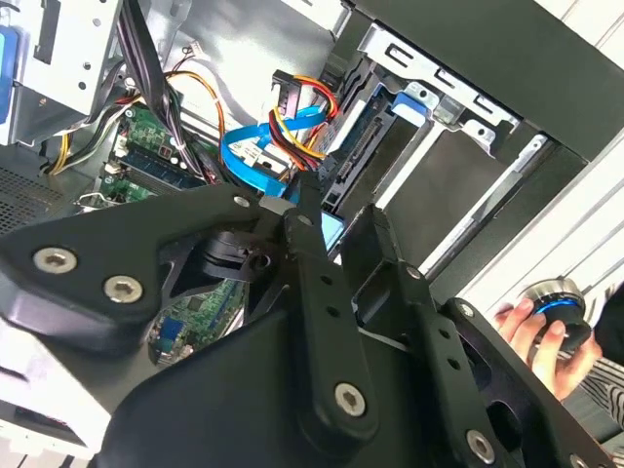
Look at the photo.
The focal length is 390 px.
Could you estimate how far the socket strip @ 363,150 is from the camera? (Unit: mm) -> Looks like 203 mm.
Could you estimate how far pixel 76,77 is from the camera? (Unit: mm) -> Looks like 179 mm.
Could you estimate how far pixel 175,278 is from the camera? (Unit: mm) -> Looks like 94 mm.
